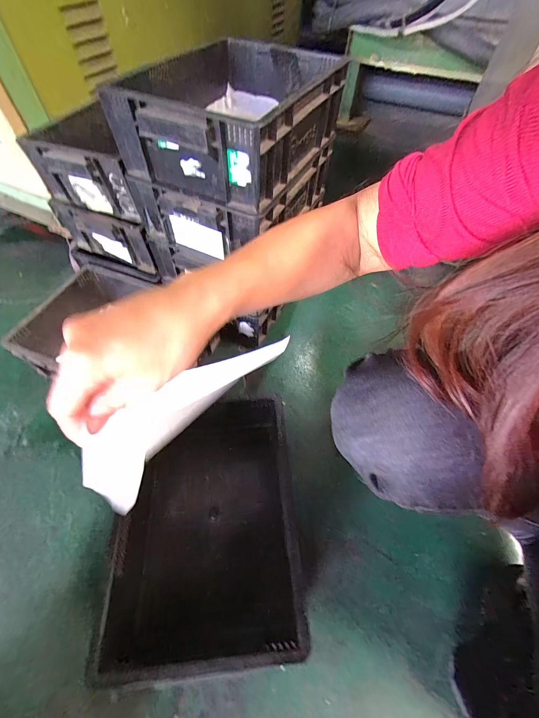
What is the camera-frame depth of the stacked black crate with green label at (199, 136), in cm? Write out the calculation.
Opposite edges: (101, 105), (340, 105)
Physical size across the line of sight: about 39.7 cm
Apparent size = 340 - 101 = 239 px
Focal length: about 300 px
Depth = focal length * physical size / apparent size = 300 * 39.7 / 239 = 49.8 cm
